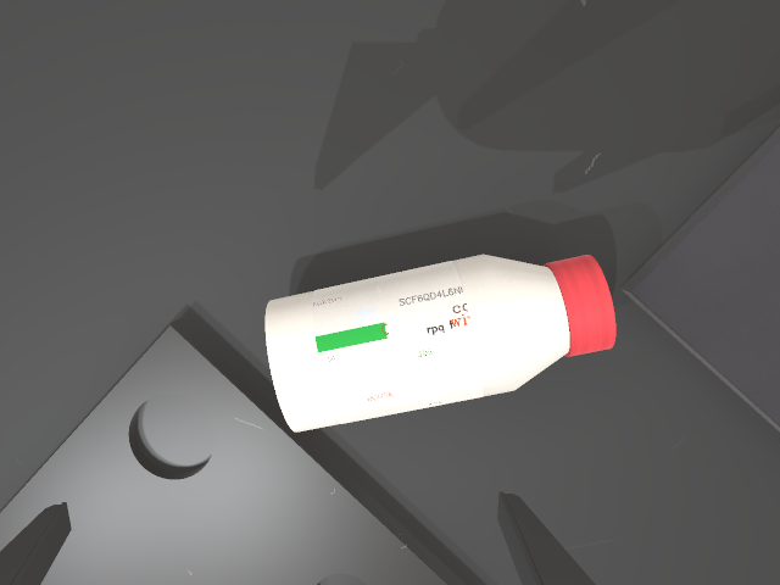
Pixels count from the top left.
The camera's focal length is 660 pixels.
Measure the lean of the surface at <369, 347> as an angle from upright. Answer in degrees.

79

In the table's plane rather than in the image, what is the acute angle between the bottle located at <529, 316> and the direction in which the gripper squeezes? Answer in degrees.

11

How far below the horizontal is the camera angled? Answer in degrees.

83

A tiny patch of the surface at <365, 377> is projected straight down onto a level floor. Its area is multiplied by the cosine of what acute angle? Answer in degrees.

10

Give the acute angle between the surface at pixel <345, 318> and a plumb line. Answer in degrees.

52

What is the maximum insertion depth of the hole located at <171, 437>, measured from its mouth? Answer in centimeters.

0.6

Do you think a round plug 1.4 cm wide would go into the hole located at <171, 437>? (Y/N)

Y

